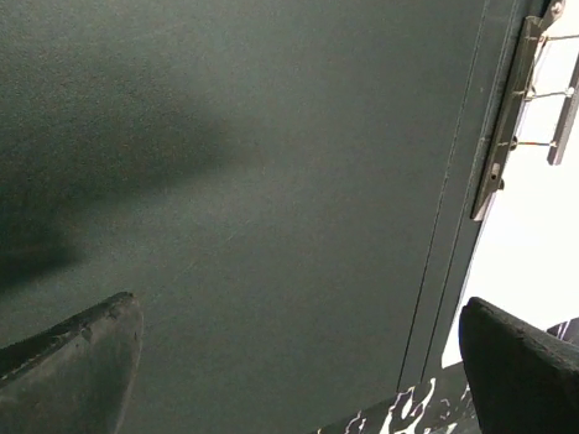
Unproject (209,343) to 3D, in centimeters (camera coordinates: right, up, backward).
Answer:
(-3.1, -4.9, -20.7)

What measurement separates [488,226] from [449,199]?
0.139 feet

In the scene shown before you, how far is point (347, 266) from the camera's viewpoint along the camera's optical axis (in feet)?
0.765

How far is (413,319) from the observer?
0.279 meters

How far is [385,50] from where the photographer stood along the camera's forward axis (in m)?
0.199

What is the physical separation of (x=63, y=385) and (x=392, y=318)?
0.629 ft

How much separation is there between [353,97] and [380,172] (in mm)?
37

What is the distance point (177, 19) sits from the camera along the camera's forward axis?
0.505 ft

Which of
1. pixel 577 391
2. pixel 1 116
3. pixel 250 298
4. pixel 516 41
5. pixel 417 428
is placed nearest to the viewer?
pixel 577 391

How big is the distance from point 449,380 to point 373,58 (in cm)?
22.3

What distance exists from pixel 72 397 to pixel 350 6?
14.7 cm

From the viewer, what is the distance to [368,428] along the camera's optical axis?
30.1 centimetres

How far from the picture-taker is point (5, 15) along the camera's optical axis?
13.2 cm

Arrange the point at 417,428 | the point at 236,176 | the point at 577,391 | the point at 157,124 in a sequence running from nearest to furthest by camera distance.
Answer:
the point at 577,391 → the point at 157,124 → the point at 236,176 → the point at 417,428

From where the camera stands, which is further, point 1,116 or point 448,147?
point 448,147

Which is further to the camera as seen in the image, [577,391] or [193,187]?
[193,187]

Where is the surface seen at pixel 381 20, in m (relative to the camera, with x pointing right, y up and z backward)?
(0.033, 0.070, -0.193)

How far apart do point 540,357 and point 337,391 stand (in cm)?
18.3

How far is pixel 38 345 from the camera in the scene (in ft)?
0.340

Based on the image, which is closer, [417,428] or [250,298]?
[250,298]

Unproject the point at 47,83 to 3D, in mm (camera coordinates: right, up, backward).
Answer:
(-63, 35, -142)

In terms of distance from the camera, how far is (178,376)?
20.6 centimetres

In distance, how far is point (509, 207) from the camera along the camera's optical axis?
0.939 feet
